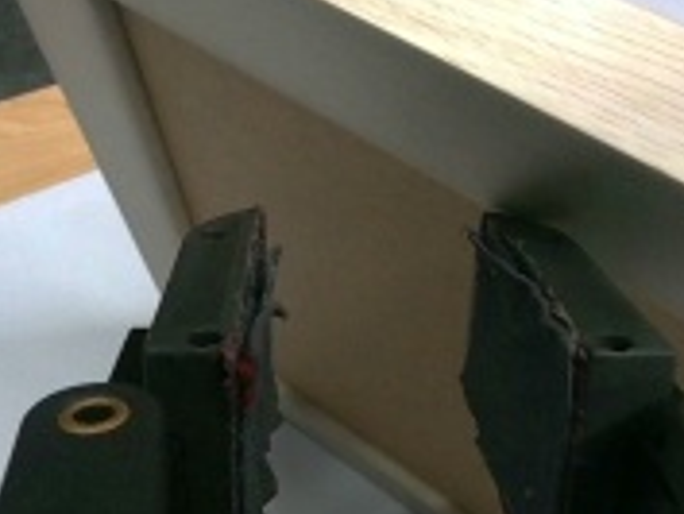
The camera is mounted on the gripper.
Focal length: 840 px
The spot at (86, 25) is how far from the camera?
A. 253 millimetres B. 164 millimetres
B.

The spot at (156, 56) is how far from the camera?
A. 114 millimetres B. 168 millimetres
B.

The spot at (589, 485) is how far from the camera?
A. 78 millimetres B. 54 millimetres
A.

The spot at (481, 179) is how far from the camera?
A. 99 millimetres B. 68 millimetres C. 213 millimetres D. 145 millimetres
A.

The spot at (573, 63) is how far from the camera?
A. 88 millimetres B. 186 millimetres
A.

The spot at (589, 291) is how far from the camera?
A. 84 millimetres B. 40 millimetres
A.

